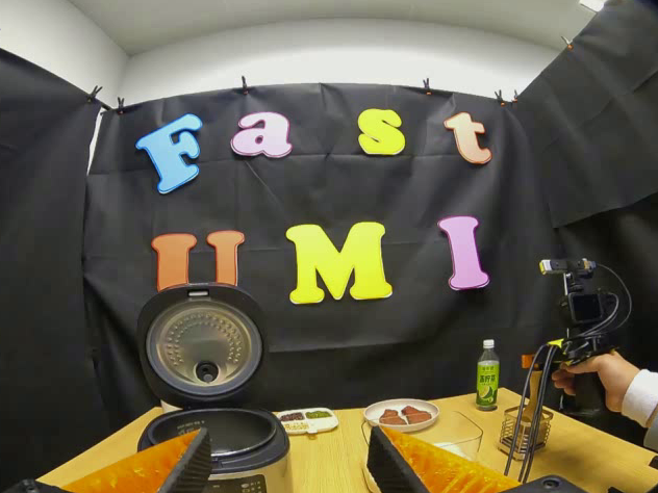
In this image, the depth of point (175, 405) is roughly 19 inches.
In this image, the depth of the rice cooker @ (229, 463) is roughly 12 inches.
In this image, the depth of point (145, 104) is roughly 45 inches.
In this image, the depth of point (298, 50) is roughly 58 inches.
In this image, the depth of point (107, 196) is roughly 40 inches.
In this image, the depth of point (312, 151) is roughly 47 inches.
